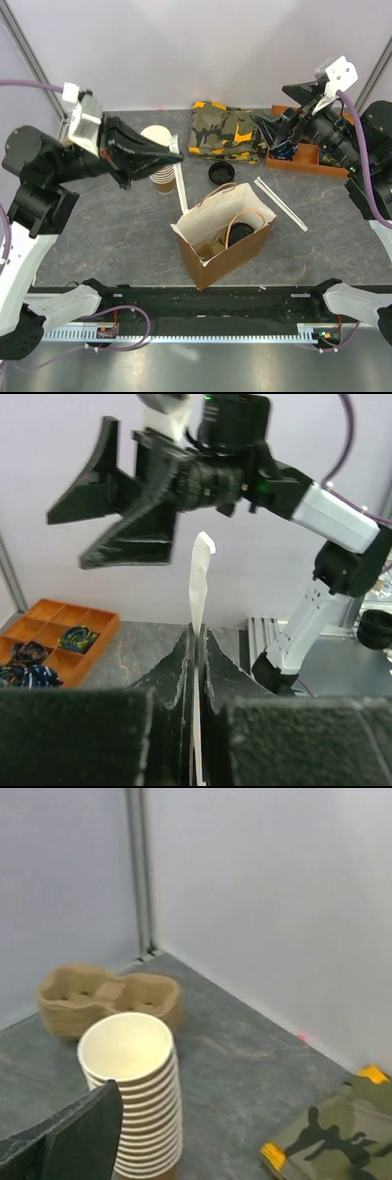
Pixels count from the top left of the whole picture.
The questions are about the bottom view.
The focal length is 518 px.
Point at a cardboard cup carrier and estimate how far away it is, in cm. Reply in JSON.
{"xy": [104, 1000], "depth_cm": 78.6}
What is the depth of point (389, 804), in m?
0.62
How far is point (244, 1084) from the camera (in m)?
0.82
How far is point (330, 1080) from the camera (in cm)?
84.1
